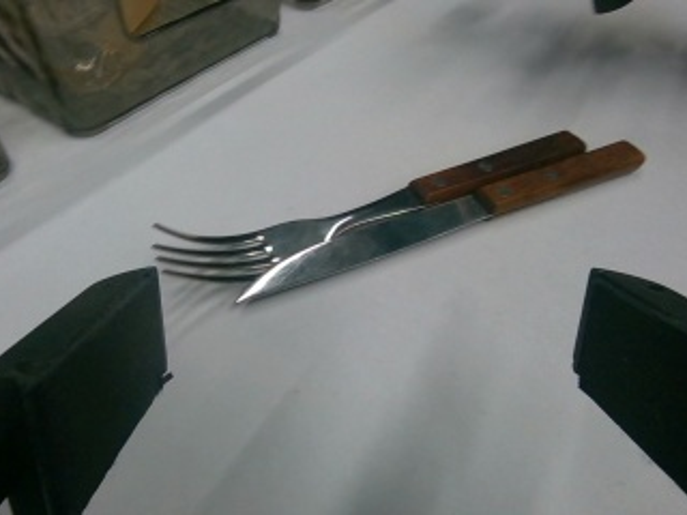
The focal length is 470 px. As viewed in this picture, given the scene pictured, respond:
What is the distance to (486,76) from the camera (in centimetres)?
28.4

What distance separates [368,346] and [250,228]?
65mm

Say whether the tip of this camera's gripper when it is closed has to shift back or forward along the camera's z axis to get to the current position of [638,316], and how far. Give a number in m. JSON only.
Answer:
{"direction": "back", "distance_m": 0.040}

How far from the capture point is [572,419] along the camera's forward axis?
146 millimetres

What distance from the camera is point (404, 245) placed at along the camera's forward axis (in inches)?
7.15

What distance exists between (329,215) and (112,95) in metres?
0.11

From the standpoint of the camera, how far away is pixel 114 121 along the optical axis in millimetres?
209

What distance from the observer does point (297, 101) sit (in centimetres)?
24.0

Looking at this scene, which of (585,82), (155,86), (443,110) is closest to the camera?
(155,86)

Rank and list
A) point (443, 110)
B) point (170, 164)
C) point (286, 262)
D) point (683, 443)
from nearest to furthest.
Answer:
point (683, 443) < point (286, 262) < point (170, 164) < point (443, 110)

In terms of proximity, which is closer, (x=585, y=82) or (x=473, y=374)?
(x=473, y=374)

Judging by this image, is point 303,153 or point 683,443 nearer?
point 683,443

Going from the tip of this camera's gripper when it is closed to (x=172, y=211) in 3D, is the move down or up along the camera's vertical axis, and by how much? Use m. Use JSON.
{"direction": "up", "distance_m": 0.025}

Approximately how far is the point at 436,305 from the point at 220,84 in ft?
0.54

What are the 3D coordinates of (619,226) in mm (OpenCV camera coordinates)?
(121, -14, 209)

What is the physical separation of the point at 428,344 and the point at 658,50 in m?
0.33

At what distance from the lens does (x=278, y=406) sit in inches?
5.33

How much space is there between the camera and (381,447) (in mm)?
132

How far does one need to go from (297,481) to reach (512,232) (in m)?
0.13

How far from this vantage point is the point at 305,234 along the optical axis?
180mm

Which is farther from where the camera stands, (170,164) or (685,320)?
(170,164)

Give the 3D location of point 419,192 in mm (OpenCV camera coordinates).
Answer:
(32, -27, 195)

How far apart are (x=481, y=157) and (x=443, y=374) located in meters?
0.12

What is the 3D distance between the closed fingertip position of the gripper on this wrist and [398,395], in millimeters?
47

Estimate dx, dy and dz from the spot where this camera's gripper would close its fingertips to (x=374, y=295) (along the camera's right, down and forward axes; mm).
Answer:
(6, 6, 53)

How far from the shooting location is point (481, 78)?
0.28 metres

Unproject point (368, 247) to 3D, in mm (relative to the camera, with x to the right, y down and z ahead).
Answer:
(9, -4, 178)
